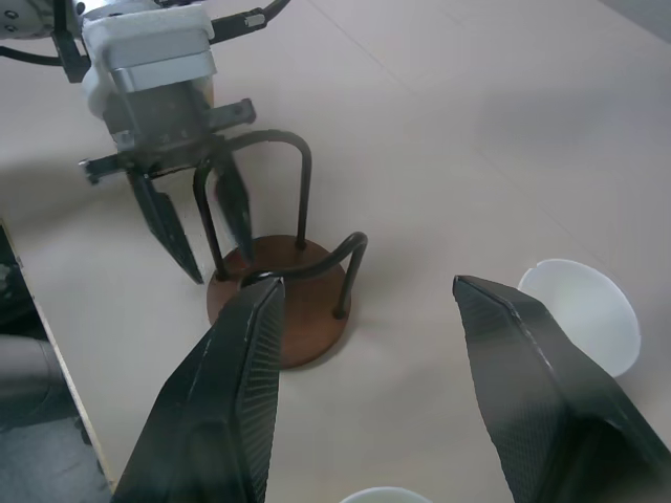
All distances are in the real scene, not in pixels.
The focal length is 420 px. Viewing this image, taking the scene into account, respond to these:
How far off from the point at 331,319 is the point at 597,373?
0.238 metres

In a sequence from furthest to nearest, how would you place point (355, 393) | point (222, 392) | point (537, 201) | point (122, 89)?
point (537, 201)
point (355, 393)
point (122, 89)
point (222, 392)

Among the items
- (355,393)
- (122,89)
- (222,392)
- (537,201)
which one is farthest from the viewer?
(537,201)

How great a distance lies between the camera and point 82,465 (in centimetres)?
86.1

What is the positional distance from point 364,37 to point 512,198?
0.257 meters

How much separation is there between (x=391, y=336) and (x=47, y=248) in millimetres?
264

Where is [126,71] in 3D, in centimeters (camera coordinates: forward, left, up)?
(16.2, 8.1, 7.1)

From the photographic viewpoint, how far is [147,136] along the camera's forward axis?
0.183 metres

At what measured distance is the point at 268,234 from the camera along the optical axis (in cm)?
32.5

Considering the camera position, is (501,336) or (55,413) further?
(55,413)

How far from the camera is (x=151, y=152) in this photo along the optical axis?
0.623 feet

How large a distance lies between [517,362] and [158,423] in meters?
0.058

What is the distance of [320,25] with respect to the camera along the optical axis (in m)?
0.481

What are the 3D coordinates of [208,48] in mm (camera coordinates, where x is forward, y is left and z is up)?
(175, 52, 86)

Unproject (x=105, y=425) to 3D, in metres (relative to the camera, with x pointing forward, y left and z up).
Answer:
(0.258, 0.141, -0.110)

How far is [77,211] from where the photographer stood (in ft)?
1.063

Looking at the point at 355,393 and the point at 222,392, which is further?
the point at 355,393

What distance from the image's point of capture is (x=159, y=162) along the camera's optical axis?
199 mm

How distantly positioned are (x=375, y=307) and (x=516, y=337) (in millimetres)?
239

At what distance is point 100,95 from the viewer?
0.179 metres

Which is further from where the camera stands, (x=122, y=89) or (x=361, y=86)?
(x=361, y=86)

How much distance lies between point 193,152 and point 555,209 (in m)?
0.329

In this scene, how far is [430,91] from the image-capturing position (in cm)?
44.2
